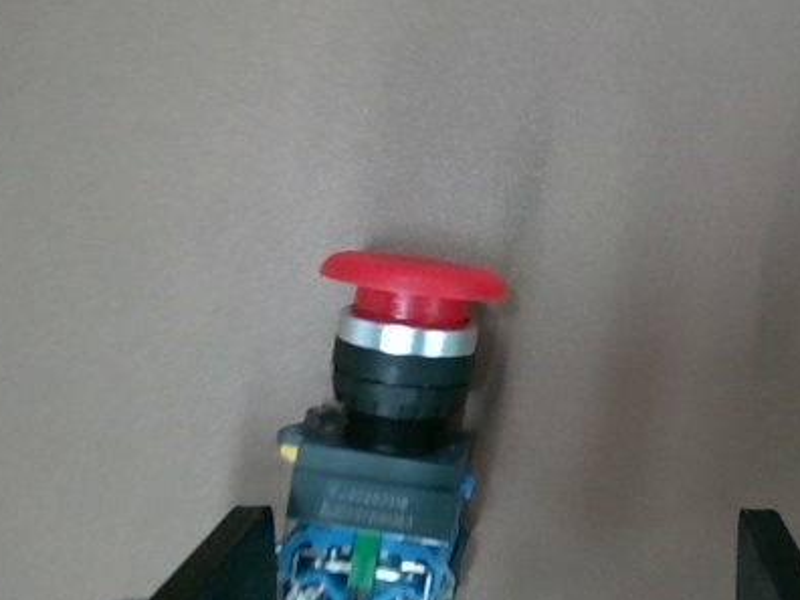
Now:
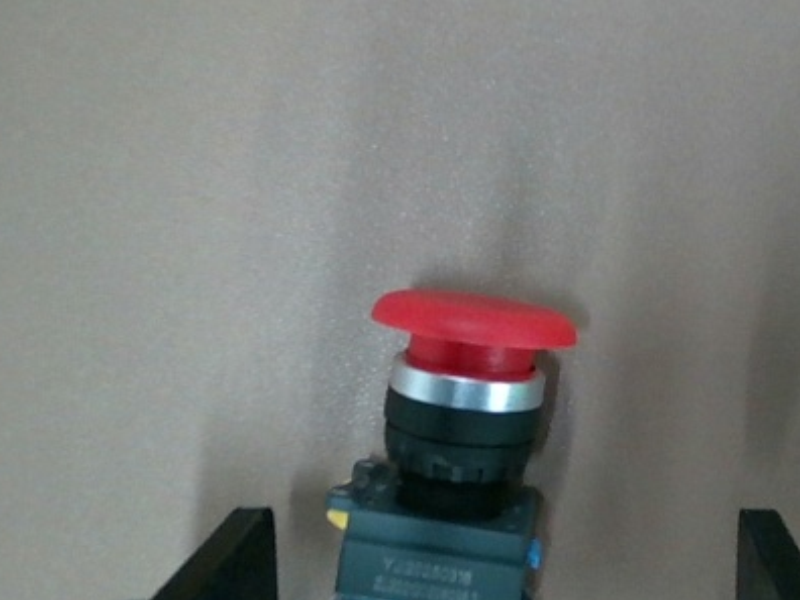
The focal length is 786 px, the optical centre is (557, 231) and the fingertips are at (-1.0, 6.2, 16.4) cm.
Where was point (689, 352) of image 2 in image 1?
[646, 323]
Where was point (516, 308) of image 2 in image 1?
[451, 264]
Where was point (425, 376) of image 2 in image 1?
[367, 325]
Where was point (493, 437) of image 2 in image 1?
[429, 379]
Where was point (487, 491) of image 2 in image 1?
[424, 429]
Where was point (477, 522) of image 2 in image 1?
[415, 455]
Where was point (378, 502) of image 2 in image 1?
[326, 438]
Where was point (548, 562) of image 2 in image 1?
[486, 498]
